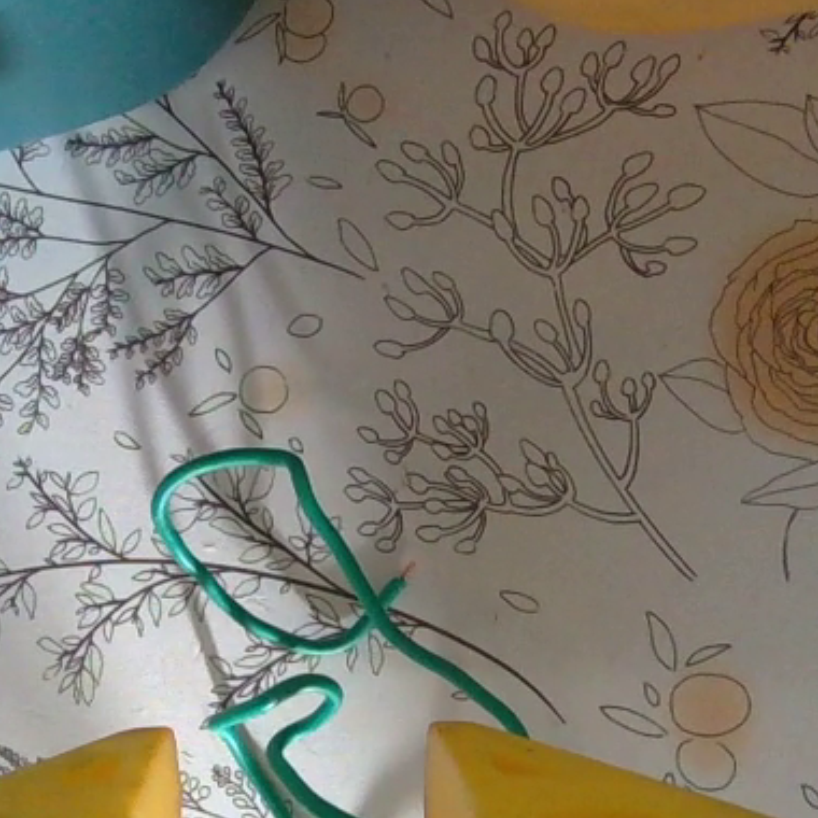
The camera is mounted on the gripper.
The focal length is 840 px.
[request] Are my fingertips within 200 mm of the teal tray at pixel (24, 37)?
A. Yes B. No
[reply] A. Yes
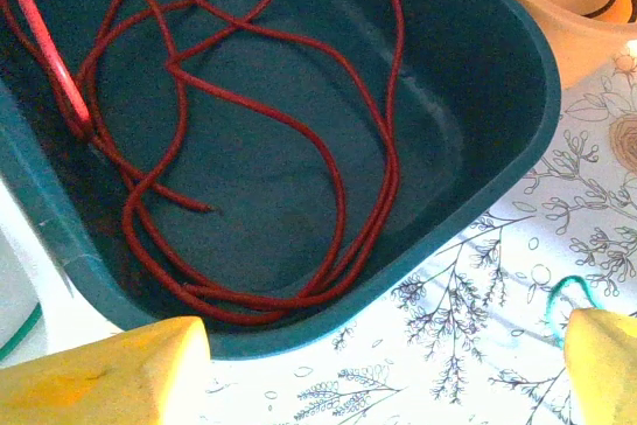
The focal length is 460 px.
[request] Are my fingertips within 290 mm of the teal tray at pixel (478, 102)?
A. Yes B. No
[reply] A. Yes
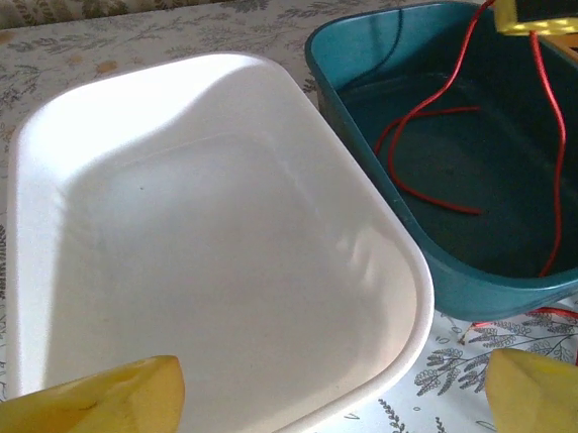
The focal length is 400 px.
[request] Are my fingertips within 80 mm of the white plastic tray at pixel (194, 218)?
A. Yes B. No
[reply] B. No
